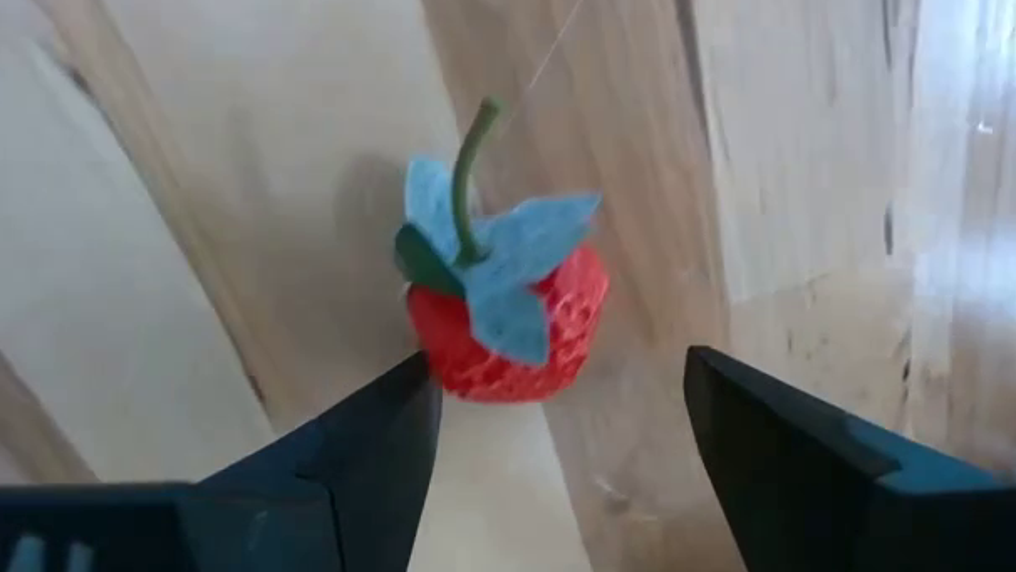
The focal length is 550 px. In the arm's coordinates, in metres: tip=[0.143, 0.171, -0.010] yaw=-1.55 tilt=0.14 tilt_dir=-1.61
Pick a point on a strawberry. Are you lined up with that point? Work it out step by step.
Strawberry: pixel (503, 274)
Going straight down, the gripper lands at: (565, 363)
Offset right in the image ≈ -0.015 m
Offset up in the image ≈ 0.028 m
Image right, in the arm's axes = (cos(yaw), sin(yaw)) = (cos(-1.55), sin(-1.55)) = (0.021, -1.000)
Image up, in the arm's axes = (-sin(yaw), cos(yaw)) = (1.000, 0.021)
Move = offset right × image right + offset up × image up = -0.015 × (0.021, -1.000) + 0.028 × (1.000, 0.021) = (0.028, 0.016) m
New position = tip + move = (0.143, 0.171) + (0.028, 0.016) = (0.171, 0.187) m
Distance to move = √(0.028² + 0.016²) = 0.032 m
Lined up (within 0.02 m)? 0.032 ≥ 0.02, so no
